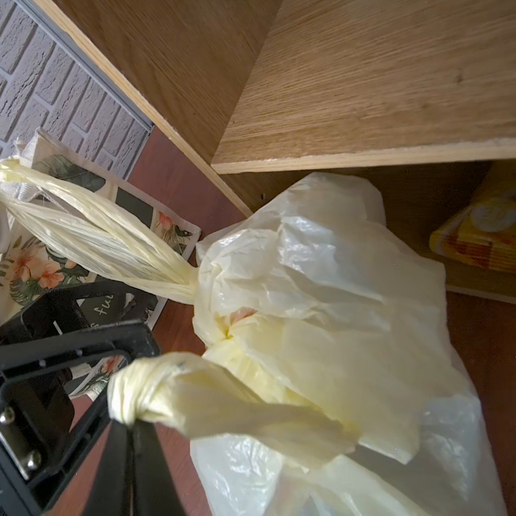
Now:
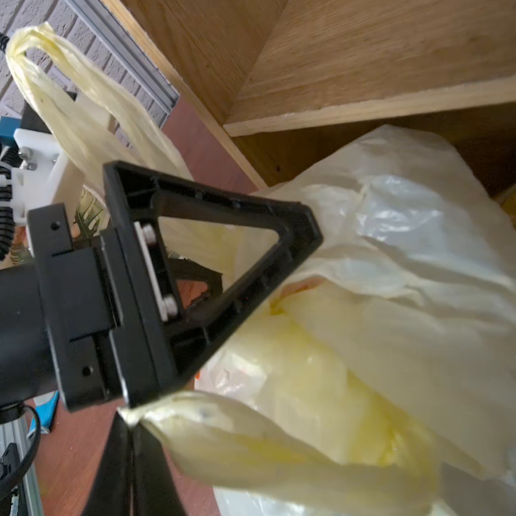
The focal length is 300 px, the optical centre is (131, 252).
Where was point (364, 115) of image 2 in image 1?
[339, 164]
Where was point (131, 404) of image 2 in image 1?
moved
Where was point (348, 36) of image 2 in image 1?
[318, 89]
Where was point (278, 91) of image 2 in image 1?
[260, 136]
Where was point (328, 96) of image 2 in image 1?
[306, 145]
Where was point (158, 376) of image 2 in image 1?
moved
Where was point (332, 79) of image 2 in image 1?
[309, 130]
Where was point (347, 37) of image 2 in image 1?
[318, 90]
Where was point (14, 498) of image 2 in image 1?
out of view
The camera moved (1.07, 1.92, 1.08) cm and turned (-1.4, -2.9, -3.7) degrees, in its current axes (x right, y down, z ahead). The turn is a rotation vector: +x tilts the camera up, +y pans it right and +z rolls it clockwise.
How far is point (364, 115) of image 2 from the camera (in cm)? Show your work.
Same point in image 1: (339, 164)
Lens distortion: small, but non-square pixels can throw off triangulation
Depth by eye ≈ 13.4 cm
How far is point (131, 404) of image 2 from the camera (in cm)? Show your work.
Same point in image 1: it moved, so can't triangulate
Depth by eye ≈ 8.3 cm
